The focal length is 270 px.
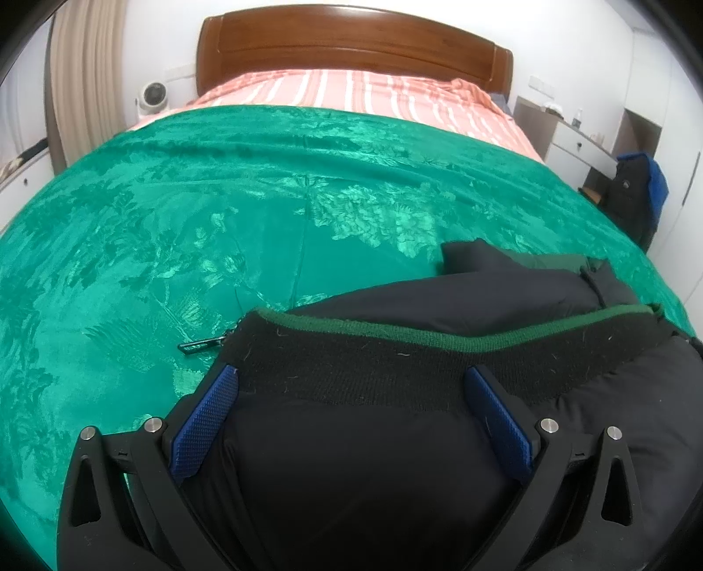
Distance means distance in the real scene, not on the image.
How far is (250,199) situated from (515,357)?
240 millimetres

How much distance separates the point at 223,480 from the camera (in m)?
0.080

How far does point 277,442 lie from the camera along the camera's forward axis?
0.315 ft

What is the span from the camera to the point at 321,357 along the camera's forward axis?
11.6 centimetres

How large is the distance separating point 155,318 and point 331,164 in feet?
0.827

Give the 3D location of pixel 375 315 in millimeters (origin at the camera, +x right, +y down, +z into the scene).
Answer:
(13, 12, 135)

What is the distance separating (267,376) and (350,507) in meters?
0.068

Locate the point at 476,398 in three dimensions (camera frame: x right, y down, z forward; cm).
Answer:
(5.6, 4.7, 10.3)

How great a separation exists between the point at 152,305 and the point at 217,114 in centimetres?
59.7

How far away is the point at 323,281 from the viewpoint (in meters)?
0.172

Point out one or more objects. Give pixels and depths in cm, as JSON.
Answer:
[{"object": "bed", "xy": [176, 220], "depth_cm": 19.5}]

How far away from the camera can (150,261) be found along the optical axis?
0.161m

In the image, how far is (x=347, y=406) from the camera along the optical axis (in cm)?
11.1

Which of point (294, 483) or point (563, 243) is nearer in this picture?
point (294, 483)

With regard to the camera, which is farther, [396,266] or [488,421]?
[396,266]

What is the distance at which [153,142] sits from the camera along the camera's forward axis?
316 millimetres

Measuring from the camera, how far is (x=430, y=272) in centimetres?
19.3
